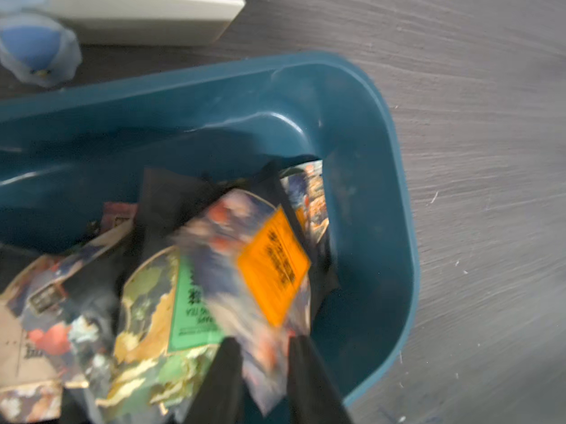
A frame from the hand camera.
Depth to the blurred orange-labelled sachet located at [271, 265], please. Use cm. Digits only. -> 14.1
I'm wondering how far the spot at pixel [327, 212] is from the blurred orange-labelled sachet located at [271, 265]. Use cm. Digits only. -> 9.4
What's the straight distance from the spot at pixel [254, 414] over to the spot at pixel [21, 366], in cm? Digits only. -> 10.4
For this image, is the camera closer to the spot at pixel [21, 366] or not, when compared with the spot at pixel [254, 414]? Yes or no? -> yes
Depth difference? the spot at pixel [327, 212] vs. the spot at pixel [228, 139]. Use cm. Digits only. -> 4.1
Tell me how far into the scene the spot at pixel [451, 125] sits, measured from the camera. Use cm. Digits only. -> 30.6
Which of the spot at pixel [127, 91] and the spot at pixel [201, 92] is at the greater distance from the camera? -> spot at pixel [201, 92]
